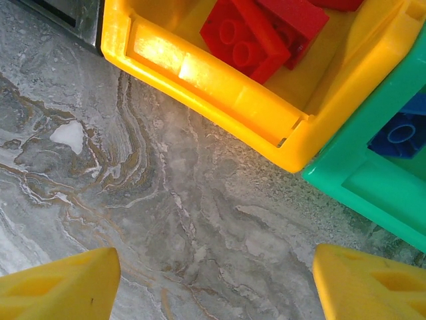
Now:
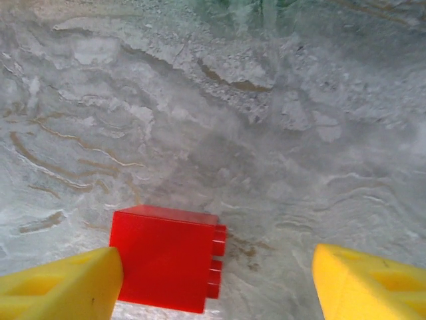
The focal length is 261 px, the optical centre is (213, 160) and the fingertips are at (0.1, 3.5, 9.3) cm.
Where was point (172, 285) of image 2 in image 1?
out of view
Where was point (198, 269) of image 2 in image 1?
out of view
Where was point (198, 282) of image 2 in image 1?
out of view
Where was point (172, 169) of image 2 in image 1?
out of view
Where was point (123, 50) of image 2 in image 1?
[289, 257]
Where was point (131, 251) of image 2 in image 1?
out of view
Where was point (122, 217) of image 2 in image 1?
out of view
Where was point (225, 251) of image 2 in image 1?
out of view
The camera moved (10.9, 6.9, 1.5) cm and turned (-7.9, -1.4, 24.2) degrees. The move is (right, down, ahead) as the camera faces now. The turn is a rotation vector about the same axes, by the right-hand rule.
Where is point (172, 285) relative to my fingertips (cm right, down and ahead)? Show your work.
Match in image 1: out of view, so can't triangulate
Estimated depth: about 9.4 cm
Right of the camera = (x - centre x) * depth / focal length = (172 - 213) * 9.4 / 261 = -1.5 cm
Down from the camera = (y - centre y) * depth / focal length = (285 - 160) * 9.4 / 261 = 4.5 cm
From the fingertips = (right, down, depth) - fingertips = (-1.5, 4.5, 9.4) - (0.1, 3.5, 9.3) = (-1.6, 1.0, 0.1) cm
Between the fingers? yes
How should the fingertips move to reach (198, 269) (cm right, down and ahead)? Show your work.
Match in image 1: out of view, so can't triangulate
Estimated depth: about 9.4 cm
Right of the camera = (x - centre x) * depth / focal length = (198 - 213) * 9.4 / 261 = -0.5 cm
Down from the camera = (y - centre y) * depth / focal length = (269 - 160) * 9.4 / 261 = 3.9 cm
From the fingertips = (right, down, depth) - fingertips = (-0.5, 3.9, 9.4) - (0.1, 3.5, 9.3) = (-0.6, 0.4, 0.1) cm
Between the fingers? yes
